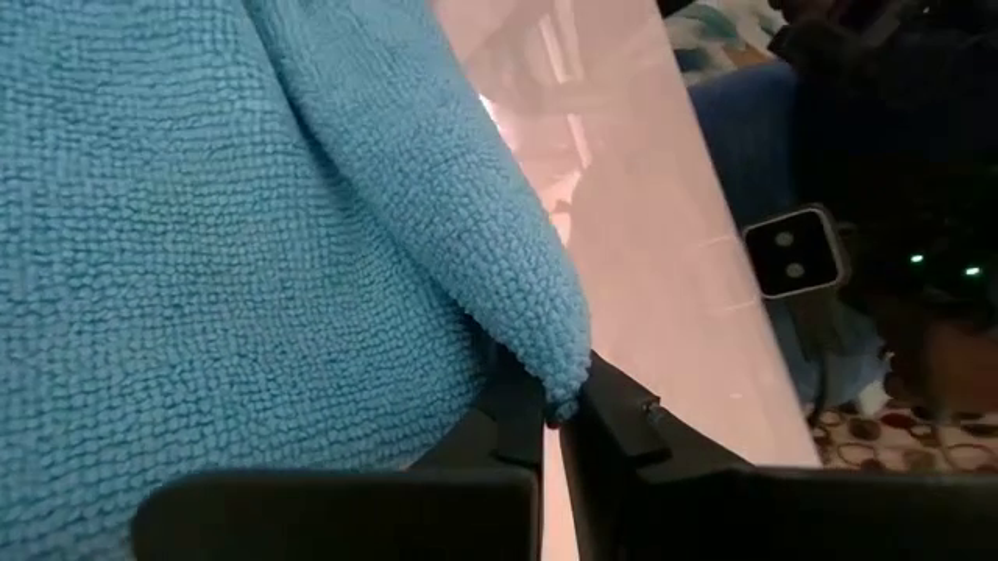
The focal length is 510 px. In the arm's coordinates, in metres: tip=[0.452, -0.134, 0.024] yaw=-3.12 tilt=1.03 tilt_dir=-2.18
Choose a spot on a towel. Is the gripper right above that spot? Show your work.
Towel: pixel (549, 362)
Where the gripper would land: (474, 390)
Error right in the picture ≈ -0.015 m (as if seen from straight overhead; perspective puts the point's pixel right of the landing spot)
Error up in the picture ≈ -0.003 m
Picture right, in the arm's axes = (cos(yaw), sin(yaw)) = (cos(-3.12), sin(-3.12)) = (-1.000, -0.022)
Picture up, in the arm's axes = (-sin(yaw), cos(yaw)) = (0.022, -1.000)
Move = error right × picture right + error up × picture up = -0.015 × (-1.000, -0.022) + (-0.003) × (0.022, -1.000) = (0.015, 0.003) m
New position = tip + move = (0.452, -0.134) + (0.015, 0.003) = (0.467, -0.131) m
Length of the move = √(0.015² + 0.003²) = 0.015 m
Lined up (within 0.02 m)? 0.015 < 0.02, so yes
